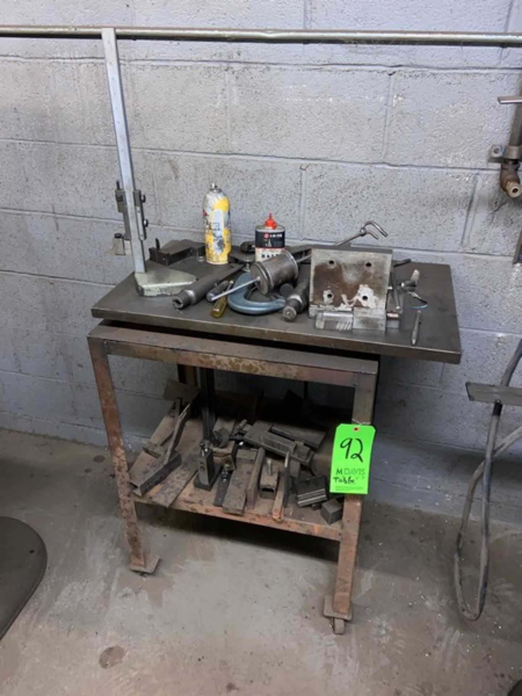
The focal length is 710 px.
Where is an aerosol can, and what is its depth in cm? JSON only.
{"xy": [216, 226], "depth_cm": 183.4}
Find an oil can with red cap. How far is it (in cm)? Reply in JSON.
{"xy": [269, 239], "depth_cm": 176.6}
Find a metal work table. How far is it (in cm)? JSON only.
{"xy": [261, 358], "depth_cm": 159.2}
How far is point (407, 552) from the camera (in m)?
2.162
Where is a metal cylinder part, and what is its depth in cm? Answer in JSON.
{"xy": [202, 287], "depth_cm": 169.1}
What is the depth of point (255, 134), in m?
1.908
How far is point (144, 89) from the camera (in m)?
1.924
